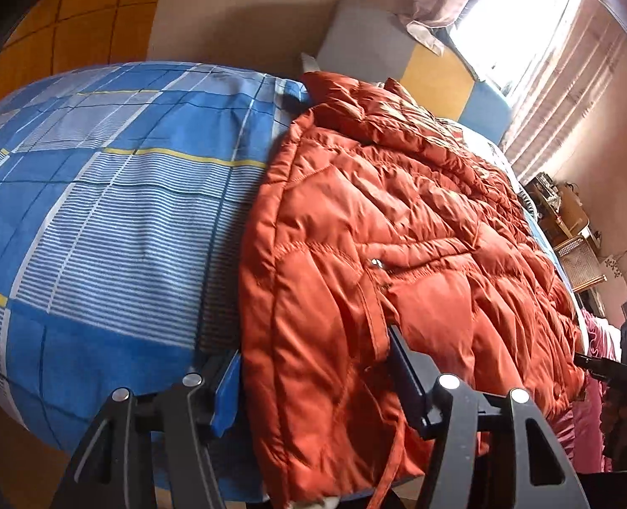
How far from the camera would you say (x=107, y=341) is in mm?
86

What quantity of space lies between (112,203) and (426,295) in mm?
198

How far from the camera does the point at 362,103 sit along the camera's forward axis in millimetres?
279

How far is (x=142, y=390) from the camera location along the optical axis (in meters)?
0.084

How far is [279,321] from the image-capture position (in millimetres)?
100

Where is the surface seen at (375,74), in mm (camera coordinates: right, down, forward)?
(248, -750, 863)

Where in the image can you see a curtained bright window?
(530, 33)

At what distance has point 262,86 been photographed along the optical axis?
323mm

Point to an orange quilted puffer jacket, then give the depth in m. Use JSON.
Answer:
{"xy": [404, 222], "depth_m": 0.180}

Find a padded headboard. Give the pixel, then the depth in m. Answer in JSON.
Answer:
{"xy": [408, 58], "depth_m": 0.816}

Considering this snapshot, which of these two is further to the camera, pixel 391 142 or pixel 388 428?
pixel 391 142

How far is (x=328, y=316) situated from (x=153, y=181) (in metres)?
0.145

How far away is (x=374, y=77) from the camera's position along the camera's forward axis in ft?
2.859

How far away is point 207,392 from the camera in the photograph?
6.9 centimetres

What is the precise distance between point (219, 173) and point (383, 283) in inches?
5.34

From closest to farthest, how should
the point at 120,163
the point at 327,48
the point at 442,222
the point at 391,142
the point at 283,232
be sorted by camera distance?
1. the point at 283,232
2. the point at 120,163
3. the point at 442,222
4. the point at 391,142
5. the point at 327,48

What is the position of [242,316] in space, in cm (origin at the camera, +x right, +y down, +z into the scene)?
(-3.0, 2.6, 10.5)

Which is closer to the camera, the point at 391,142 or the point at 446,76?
the point at 391,142

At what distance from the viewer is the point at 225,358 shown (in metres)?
0.090

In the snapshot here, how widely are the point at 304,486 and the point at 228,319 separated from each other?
0.084 metres

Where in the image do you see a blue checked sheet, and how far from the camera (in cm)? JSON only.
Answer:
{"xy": [109, 188], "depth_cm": 13.2}
